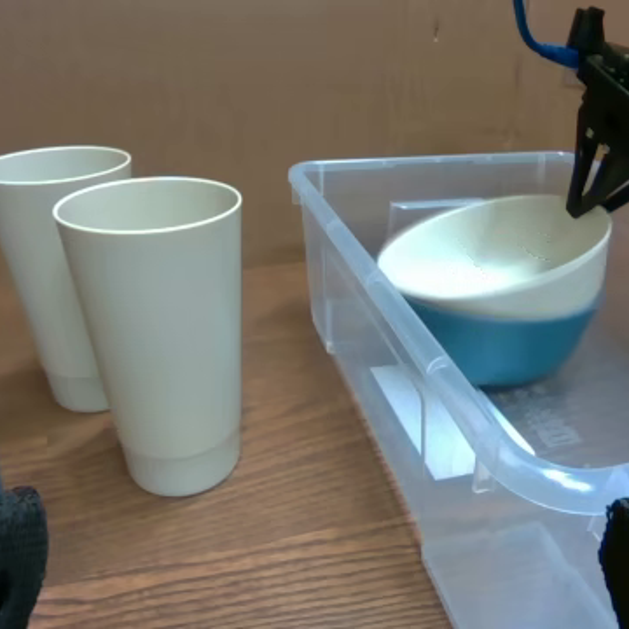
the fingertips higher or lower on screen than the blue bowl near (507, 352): lower
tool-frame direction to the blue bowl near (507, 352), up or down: down
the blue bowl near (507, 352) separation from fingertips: 31.0 cm
